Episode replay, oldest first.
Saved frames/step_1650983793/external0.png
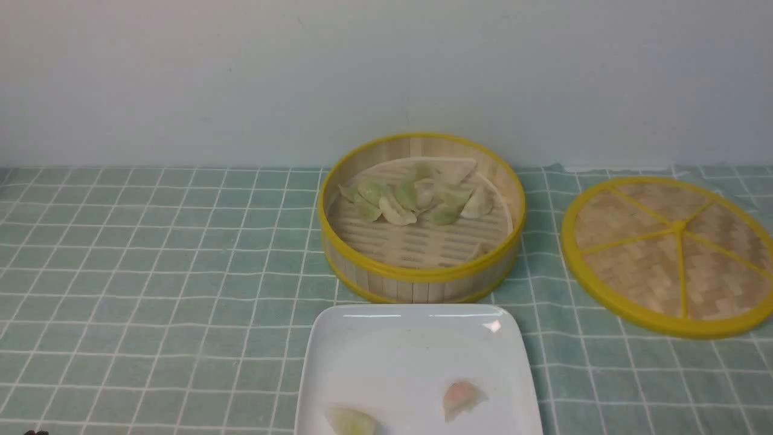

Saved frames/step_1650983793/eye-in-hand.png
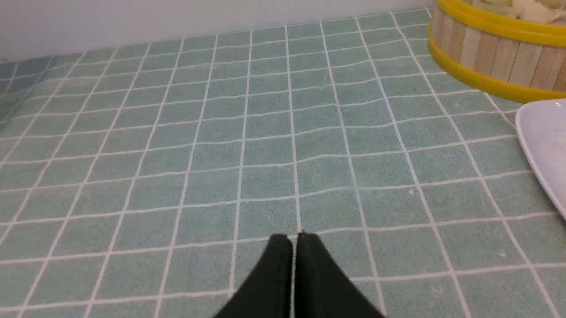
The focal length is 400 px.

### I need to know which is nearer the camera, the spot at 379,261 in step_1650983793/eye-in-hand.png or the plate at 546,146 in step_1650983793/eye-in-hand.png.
the spot at 379,261 in step_1650983793/eye-in-hand.png

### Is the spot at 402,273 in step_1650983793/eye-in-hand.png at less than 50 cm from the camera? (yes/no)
yes

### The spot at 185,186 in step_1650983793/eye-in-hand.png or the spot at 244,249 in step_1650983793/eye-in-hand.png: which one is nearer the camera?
the spot at 244,249 in step_1650983793/eye-in-hand.png

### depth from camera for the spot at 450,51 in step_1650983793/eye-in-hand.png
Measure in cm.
40.1 cm

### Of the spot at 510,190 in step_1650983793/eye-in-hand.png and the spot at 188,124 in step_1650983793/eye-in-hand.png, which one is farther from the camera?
the spot at 188,124 in step_1650983793/eye-in-hand.png

